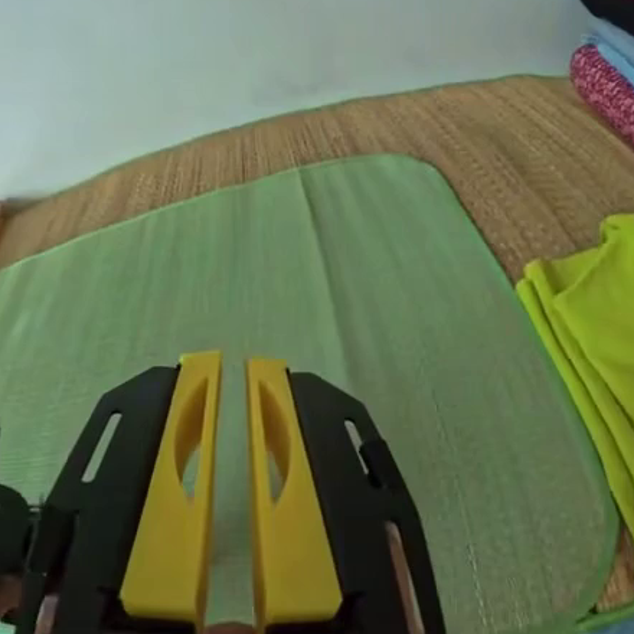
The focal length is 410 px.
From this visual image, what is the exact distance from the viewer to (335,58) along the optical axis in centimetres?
71.4

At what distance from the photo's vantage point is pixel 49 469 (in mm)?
345

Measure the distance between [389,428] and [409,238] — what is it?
0.24 m

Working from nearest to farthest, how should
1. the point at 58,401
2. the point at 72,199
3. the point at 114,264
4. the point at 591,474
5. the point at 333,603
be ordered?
the point at 333,603
the point at 591,474
the point at 58,401
the point at 114,264
the point at 72,199

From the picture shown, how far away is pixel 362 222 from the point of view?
51.1 centimetres

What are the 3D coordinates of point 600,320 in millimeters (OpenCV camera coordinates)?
(255, -5, 324)

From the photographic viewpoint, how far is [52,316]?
51.4cm

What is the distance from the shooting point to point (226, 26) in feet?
2.10

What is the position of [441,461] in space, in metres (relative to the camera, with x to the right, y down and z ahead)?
(0.101, 0.110, 0.304)

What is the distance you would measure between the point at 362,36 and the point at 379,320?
1.981 ft

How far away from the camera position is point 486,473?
0.29 m

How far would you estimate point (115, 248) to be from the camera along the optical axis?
585mm

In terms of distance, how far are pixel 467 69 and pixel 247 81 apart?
448mm

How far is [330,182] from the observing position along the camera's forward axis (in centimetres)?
58.4

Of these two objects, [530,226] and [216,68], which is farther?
[216,68]

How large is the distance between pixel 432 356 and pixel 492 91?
0.67 metres

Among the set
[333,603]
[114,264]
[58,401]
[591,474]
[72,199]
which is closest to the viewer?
[333,603]

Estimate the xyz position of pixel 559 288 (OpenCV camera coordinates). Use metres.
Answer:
(0.239, -0.033, 0.370)

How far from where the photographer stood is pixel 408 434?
1.062 ft

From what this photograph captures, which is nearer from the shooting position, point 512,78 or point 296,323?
point 296,323

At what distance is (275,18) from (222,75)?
0.15m

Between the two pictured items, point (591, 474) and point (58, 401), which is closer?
point (591, 474)

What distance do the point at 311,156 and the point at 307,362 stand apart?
0.40 meters
